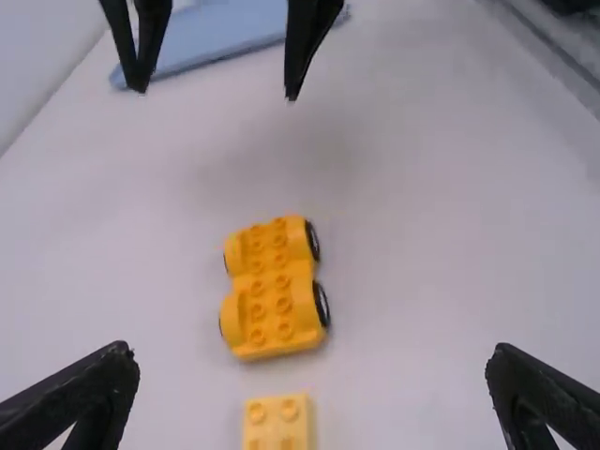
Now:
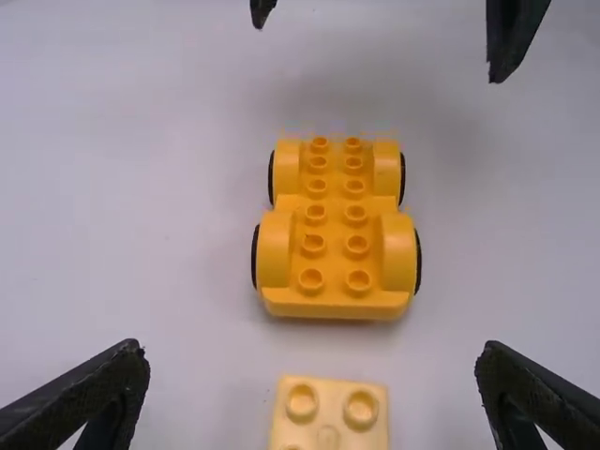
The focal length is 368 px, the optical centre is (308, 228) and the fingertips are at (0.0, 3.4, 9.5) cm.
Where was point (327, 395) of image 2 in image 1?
[270, 406]
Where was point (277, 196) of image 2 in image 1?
[232, 279]
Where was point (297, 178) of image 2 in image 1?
[242, 263]
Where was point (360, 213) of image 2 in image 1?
[283, 279]
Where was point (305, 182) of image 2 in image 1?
[248, 264]
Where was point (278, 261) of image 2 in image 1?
[234, 329]
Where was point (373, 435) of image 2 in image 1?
[298, 423]
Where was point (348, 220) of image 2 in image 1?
[276, 287]
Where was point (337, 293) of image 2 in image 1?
[274, 340]
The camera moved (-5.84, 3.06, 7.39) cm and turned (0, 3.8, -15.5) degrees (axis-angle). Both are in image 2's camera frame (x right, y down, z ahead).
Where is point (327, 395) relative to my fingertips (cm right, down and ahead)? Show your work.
Same point in image 1: (270, 406)
Lens distortion: small
Without the rotation = (270, 406) rotated by (0, -3.8, 15.5) degrees = (198, 388)
Disparity in x = 198 - 327 = -129 px
Pixels from centre = 198 - 308 = -110 px
Depth = (focal length × move right - pixels from centre × move ahead) / disparity = (368 × (-5.84) - (-110) × 7.39) / (-129) = (-2149.12 - (-812.9)) / (-129) = -1336.22 / (-129) = 10.4 cm
Right of the camera = (x - centre x) × depth / focal length = (327 - 308) × 10.4 / 368 = 0.5 cm
Down from the camera = (y - centre y) × depth / focal length = (395 - 228) × 10.4 / 368 = 4.7 cm
Offset = (right, down, depth) - fingertips = (0.5, 4.7, 10.4) - (0.0, 3.4, 9.5) = (0.5, 1.3, 0.9) cm
Between the fingers? maybe
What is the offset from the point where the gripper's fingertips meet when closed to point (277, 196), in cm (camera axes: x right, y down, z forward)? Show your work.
Same point in image 1: (232, 279)
Lens distortion: small
Without the rotation = (232, 279) rotated by (0, -3.8, 15.5) degrees = (195, 254)
Disparity in x = 195 - 277 = -82 px
Pixels from centre = 195 - 308 = -113 px
Depth = (focal length × move right - pixels from centre × move ahead) / disparity = (368 × (-5.84) - (-113) × 7.39) / (-82) = (-2149.12 - (-835.07)) / (-82) = -1314.05 / (-82) = 16.0 cm
Right of the camera = (x - centre x) × depth / focal length = (277 - 308) × 16.0 / 368 = -1.3 cm
Down from the camera = (y - centre y) × depth / focal length = (196 - 228) × 16.0 / 368 = -1.4 cm
Offset = (right, down, depth) - fingertips = (-1.3, -1.4, 16.0) - (0.0, 3.4, 9.5) = (-1.3, -4.8, 6.5) cm
Between the fingers? no
